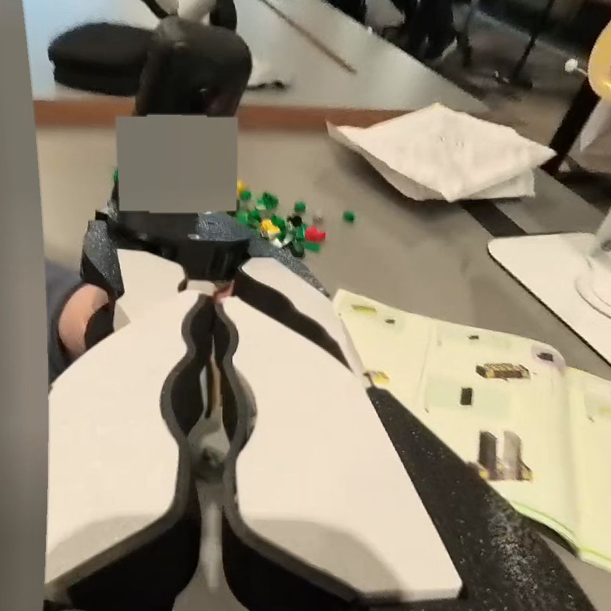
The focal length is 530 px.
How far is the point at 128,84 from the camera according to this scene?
0.66 metres

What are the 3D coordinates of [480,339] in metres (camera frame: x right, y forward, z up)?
(0.135, 0.462, -0.030)

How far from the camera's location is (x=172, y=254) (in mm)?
232

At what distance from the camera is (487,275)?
0.56m

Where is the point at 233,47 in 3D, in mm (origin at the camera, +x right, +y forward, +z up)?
(-34, 231, 109)

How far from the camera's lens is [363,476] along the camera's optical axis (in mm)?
79

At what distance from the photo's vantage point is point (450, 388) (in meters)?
0.41

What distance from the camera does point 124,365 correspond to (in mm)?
94

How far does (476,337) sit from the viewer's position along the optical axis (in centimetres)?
46.4

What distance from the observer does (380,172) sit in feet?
2.08

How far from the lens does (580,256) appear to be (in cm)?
62.7
